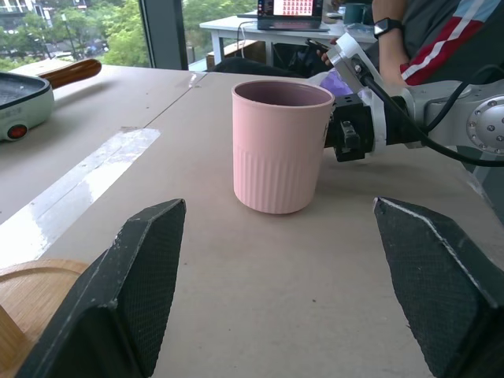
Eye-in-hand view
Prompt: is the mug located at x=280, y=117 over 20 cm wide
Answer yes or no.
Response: no

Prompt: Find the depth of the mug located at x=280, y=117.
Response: approx. 21.8 cm

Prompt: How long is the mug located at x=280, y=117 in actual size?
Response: approx. 11.6 cm

